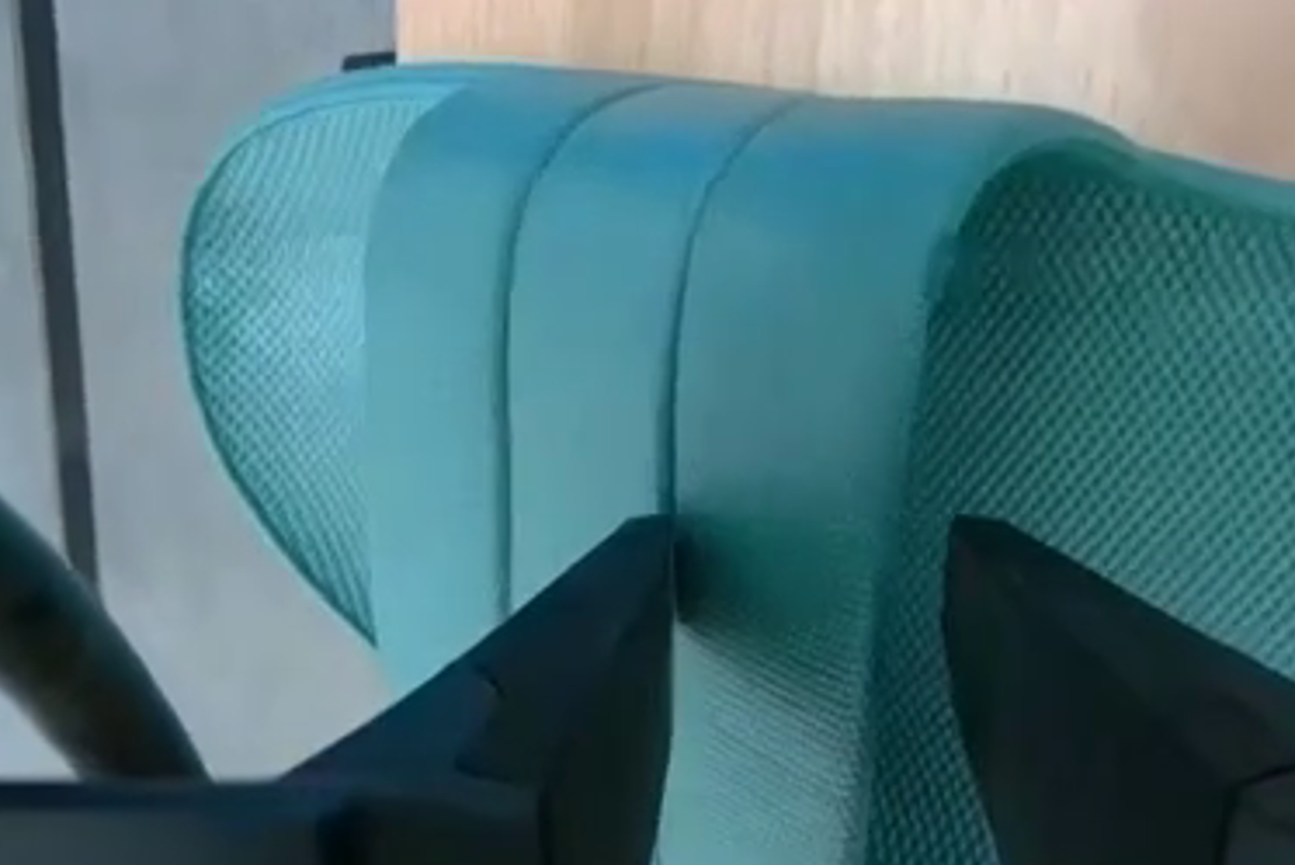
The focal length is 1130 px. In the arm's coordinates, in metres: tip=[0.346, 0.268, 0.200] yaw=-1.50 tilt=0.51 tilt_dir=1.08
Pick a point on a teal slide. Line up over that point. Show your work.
Teal slide: at (585, 297)
Spot straight below the gripper: (816, 568)
Gap right in the image: about -0.024 m
Gap up in the image: about 0.027 m
Image right, in the arm's axes = (cos(yaw), sin(yaw)) = (cos(-1.50), sin(-1.50)) = (0.071, -0.997)
Image up, in the arm's axes = (-sin(yaw), cos(yaw)) = (0.997, 0.071)
Move = gap right * image right + gap up * image up = -0.024 * (0.071, -0.997) + 0.027 * (0.997, 0.071) = (0.025, 0.026) m
Goal = tip + move = (0.346, 0.268) + (0.025, 0.026) = (0.371, 0.294) m
Distance to move = sqrt(0.025^2 + 0.026^2) = 0.036 m
Lined up before moving (within 0.02 m)? 0.036 >= 0.02, so no
